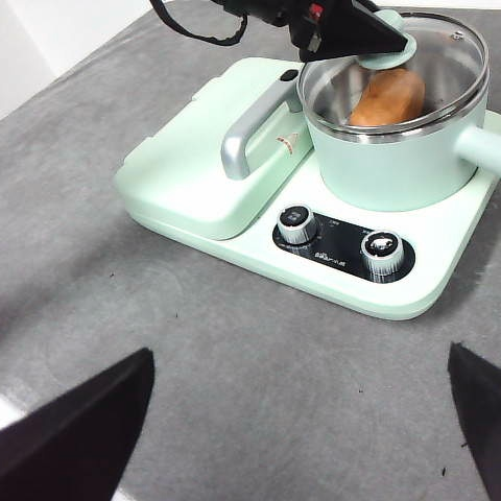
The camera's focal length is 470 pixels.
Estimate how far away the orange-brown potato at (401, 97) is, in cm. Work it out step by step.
Physical size ~ 5.5 cm
Edge pixels: (361, 97), (424, 97)
Apparent size = 424 - 361 = 63 px
Depth = focal length * physical size / apparent size = 470 * 5.5 / 63 = 41.0 cm
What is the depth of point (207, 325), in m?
0.453
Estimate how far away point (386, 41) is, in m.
0.371
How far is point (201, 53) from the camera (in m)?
0.826
